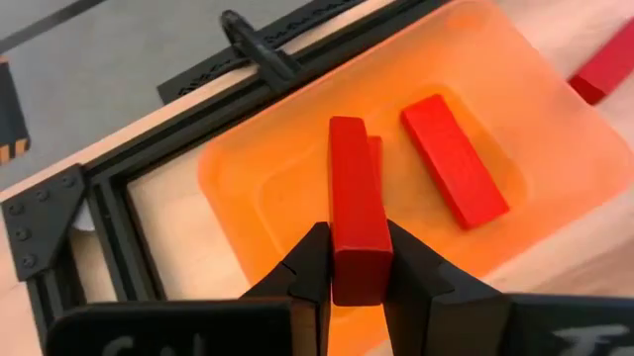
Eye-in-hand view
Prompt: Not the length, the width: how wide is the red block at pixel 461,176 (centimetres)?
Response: I'd estimate 3.1 centimetres.

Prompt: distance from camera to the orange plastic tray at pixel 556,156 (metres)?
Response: The orange plastic tray at pixel 556,156 sits about 0.215 metres away.

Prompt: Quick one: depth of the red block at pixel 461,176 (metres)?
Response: Somewhere near 0.204 metres.

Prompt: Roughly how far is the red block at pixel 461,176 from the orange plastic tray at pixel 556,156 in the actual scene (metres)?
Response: I get 0.072 metres.

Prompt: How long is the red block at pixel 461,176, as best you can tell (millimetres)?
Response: That's around 89 millimetres.

